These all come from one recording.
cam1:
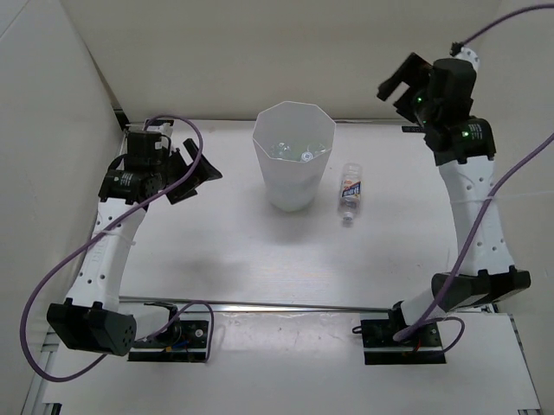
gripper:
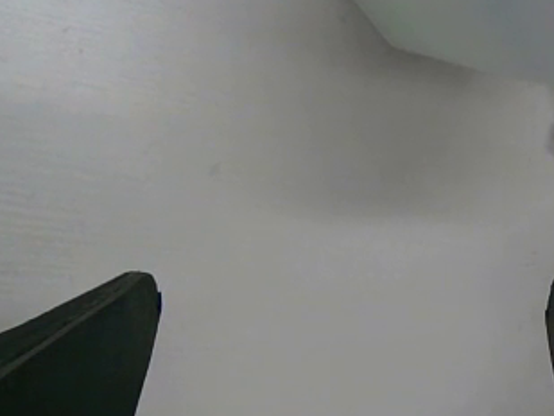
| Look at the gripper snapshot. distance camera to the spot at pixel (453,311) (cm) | 53.3 |
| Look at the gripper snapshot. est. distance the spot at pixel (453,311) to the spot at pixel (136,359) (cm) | 42.3 |
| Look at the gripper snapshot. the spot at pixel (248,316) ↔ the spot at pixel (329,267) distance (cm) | 6.3 |
